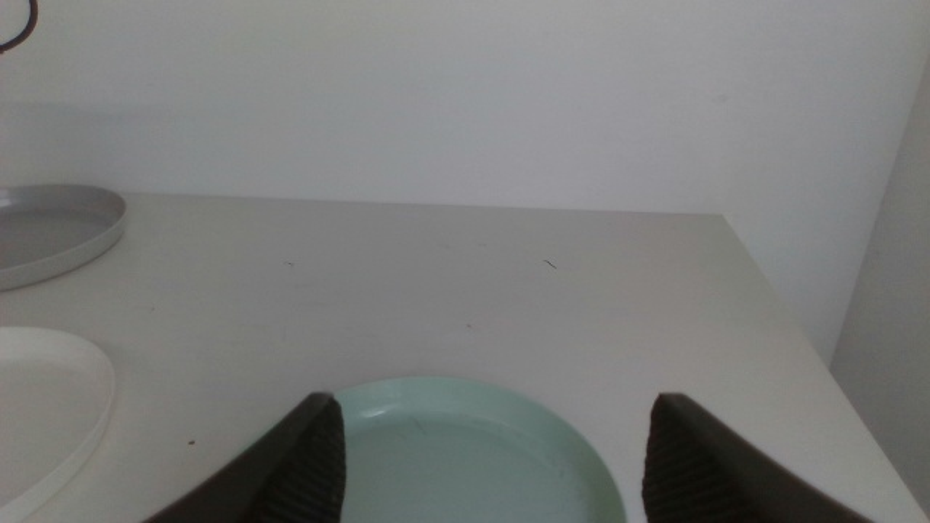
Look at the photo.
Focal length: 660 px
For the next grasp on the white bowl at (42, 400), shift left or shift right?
Left.

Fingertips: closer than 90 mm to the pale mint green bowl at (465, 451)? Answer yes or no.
No.

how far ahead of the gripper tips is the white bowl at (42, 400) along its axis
22.5 cm.

